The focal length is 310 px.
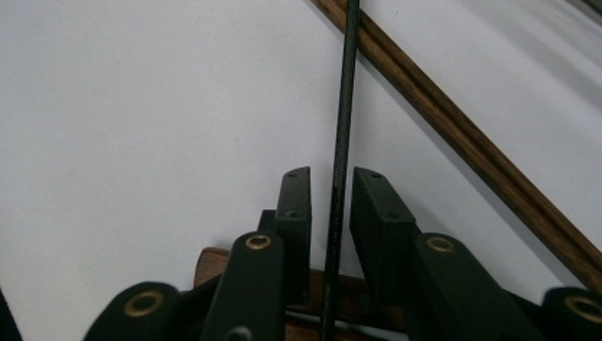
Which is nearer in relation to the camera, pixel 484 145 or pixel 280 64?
pixel 484 145

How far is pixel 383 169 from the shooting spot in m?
0.12

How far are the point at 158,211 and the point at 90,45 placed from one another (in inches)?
3.88

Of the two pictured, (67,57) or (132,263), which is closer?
(132,263)

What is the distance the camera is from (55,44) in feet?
0.53

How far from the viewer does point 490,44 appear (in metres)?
0.13

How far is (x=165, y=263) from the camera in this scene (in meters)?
0.12

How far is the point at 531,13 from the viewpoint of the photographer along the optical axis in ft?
0.44

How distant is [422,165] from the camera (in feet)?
0.41

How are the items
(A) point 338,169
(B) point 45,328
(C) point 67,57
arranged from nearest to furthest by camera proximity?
(A) point 338,169 → (B) point 45,328 → (C) point 67,57

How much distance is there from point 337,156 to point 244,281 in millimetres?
55

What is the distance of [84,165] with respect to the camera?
0.461 feet

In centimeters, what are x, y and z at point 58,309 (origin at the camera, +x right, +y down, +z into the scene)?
(-9.7, 5.6, 12.4)

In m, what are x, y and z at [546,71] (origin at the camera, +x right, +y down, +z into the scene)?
(0.100, -0.040, 0.127)

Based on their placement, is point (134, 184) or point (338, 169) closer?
point (338, 169)

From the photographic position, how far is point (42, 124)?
14.9 centimetres

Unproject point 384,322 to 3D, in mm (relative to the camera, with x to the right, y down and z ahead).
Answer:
(24, 44, 90)

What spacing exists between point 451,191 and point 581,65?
0.07 meters

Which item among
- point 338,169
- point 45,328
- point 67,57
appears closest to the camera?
point 338,169

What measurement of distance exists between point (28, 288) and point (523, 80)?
0.22 m

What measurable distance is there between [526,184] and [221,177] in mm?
115

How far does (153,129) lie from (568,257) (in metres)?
0.17

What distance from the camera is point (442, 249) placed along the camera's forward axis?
6.6 cm
